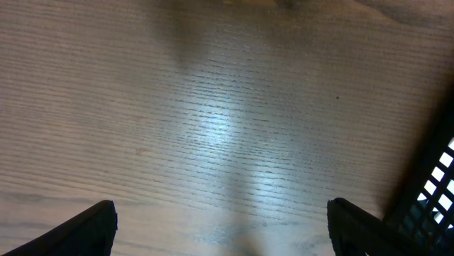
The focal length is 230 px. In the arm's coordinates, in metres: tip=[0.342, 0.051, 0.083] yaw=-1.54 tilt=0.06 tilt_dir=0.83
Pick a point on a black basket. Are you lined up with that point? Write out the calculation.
Black basket: at (421, 216)
Spot straight below the gripper: (232, 122)
Gap right in the image ≈ 0.154 m
Gap up in the image ≈ -0.069 m
Image right, in the arm's axes = (cos(yaw), sin(yaw)) = (cos(-1.54), sin(-1.54)) = (0.031, -1.000)
Image up, in the arm's axes = (-sin(yaw), cos(yaw)) = (1.000, 0.031)
Move = gap right × image right + gap up × image up = 0.154 × (0.031, -1.000) + (-0.069) × (1.000, 0.031) = (-0.064, -0.156) m
Target = tip + move = (0.342, 0.051) + (-0.064, -0.156) = (0.278, -0.105) m
Distance to move = √((-0.064)² + (-0.156)²) = 0.169 m
Lined up (within 0.02 m)? 0.169 ≥ 0.02, so no
